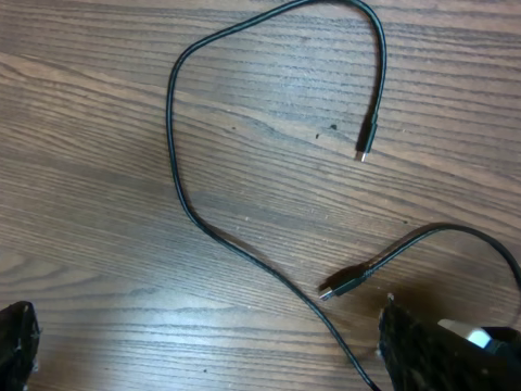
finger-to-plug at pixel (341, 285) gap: 233 mm
